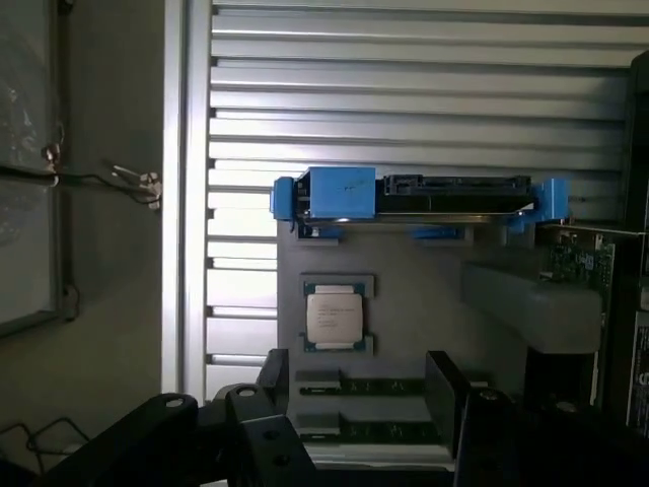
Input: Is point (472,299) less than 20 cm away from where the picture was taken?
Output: no
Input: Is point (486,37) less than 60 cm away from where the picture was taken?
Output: yes
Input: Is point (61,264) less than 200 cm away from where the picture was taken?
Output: yes
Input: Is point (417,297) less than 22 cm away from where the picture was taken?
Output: no
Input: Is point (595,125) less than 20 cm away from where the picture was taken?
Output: no
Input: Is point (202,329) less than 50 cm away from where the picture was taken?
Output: yes
